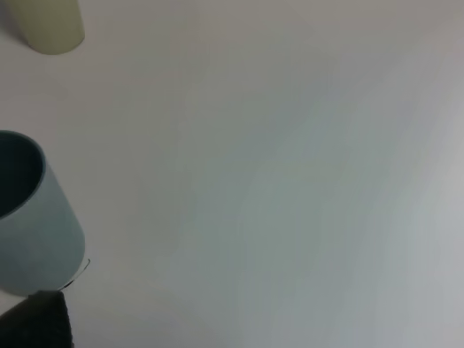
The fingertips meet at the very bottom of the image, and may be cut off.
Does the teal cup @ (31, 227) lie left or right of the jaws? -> left
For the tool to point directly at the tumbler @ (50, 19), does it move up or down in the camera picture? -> up
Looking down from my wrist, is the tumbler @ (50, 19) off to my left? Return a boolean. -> true
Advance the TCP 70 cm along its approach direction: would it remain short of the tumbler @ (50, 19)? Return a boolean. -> false
